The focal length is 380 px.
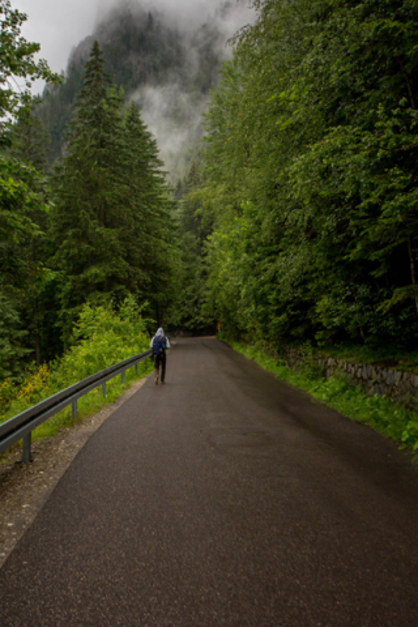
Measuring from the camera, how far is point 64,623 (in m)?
2.40

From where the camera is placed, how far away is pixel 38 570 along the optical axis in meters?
2.94

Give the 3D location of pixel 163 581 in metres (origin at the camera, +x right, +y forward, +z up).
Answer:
(-0.34, 2.84, -1.98)

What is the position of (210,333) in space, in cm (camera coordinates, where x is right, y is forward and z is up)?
(22, 6411, -332)

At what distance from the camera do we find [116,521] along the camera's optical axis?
12.2 ft

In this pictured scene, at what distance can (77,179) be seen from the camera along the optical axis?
74.2 feet

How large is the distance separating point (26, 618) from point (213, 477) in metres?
2.69

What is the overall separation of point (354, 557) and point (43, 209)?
6518 millimetres

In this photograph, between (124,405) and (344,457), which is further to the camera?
(124,405)

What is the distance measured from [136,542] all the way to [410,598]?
6.90 feet

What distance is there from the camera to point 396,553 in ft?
10.8

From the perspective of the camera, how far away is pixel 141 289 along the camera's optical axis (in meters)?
29.0

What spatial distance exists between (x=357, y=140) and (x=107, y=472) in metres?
6.49

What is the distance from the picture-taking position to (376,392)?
8813 mm

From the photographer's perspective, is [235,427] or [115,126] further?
[115,126]

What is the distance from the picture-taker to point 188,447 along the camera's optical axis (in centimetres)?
605

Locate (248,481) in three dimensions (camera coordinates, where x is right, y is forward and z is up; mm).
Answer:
(476, 4728, -2042)

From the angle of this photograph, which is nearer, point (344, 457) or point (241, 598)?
point (241, 598)

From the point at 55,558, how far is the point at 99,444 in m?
3.21

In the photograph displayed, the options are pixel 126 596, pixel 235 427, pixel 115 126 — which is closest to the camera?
pixel 126 596

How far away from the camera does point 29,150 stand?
27994 millimetres

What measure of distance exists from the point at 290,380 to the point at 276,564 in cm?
1072

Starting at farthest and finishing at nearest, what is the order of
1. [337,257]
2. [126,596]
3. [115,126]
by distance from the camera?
[115,126]
[337,257]
[126,596]
